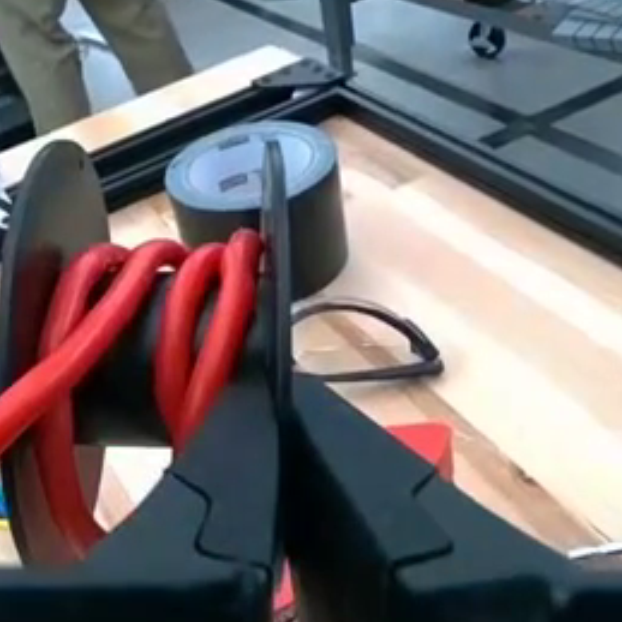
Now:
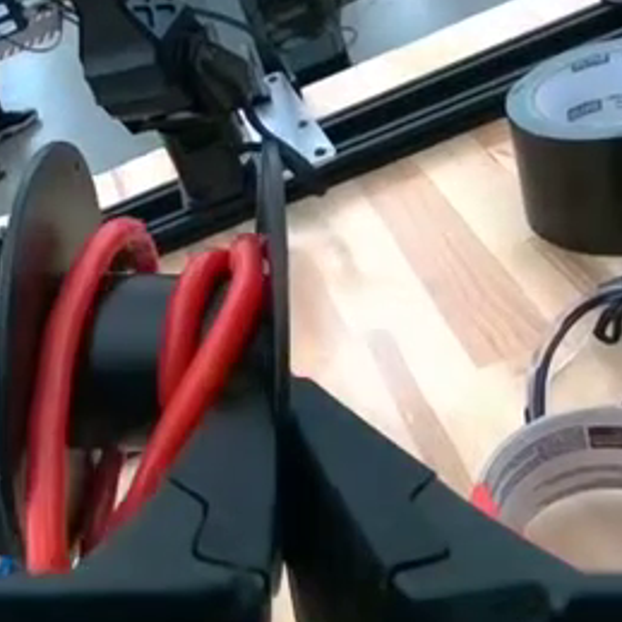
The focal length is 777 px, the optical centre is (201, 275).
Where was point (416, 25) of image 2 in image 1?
[121, 88]
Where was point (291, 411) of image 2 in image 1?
on the gripper
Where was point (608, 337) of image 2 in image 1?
hidden
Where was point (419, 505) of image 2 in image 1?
on the gripper
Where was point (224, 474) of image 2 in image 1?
on the gripper
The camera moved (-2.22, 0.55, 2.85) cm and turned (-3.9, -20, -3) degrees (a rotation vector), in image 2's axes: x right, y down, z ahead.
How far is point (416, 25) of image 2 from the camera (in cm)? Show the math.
Same point in image 1: (121, 88)
Lens distortion: small
Corrected for the turn = (121, 88) rotated by (3.9, 20, 3) degrees = (410, 28)
Shift in x = 410 - 416 = -6 px, too small to triangulate
Depth by eye ≈ 269.4 cm
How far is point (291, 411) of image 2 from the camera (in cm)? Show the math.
Same point in image 1: it moves with the camera, so can't triangulate
Depth by eye ≈ 8.9 cm
